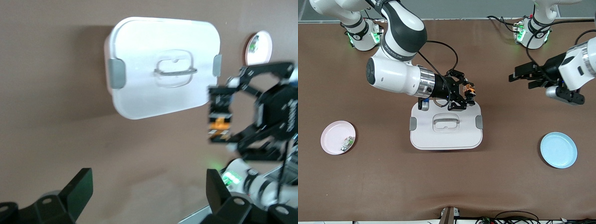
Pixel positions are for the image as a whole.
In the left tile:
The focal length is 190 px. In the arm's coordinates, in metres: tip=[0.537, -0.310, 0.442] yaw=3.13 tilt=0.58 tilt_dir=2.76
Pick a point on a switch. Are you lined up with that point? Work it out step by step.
Switch: pixel (219, 126)
Spot straight below the gripper: (73, 91)
Offset right in the picture ~ 0.170 m
Offset up in the picture ~ -0.017 m
Picture right, in the arm's axes = (cos(yaw), sin(yaw)) = (cos(3.13), sin(3.13)) = (-1.000, 0.012)
Picture up, in the arm's axes = (-sin(yaw), cos(yaw)) = (-0.012, -1.000)
Move = offset right * picture right + offset up * picture up = 0.170 * (-1.000, 0.012) + (-0.017) * (-0.012, -1.000) = (-0.170, 0.019) m
Goal = tip + move = (0.537, -0.310) + (-0.170, 0.019) = (0.367, -0.291) m
Distance to move = sqrt((-0.170)**2 + 0.019**2) = 0.171 m
Lined up (within 0.02 m)? 0.171 >= 0.02, so no
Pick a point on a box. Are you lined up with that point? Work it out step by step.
Box: pixel (164, 69)
Spot straight below the gripper: (73, 91)
Offset right in the picture ~ 0.200 m
Offset up in the picture ~ 0.057 m
Picture right, in the arm's axes = (cos(yaw), sin(yaw)) = (cos(3.13), sin(3.13)) = (-1.000, 0.012)
Picture up, in the arm's axes = (-sin(yaw), cos(yaw)) = (-0.012, -1.000)
Move = offset right * picture right + offset up * picture up = 0.200 * (-1.000, 0.012) + 0.057 * (-0.012, -1.000) = (-0.201, -0.055) m
Goal = tip + move = (0.537, -0.310) + (-0.201, -0.055) = (0.336, -0.365) m
Distance to move = sqrt((-0.201)**2 + (-0.055)**2) = 0.208 m
Lined up (within 0.02 m)? 0.208 >= 0.02, so no
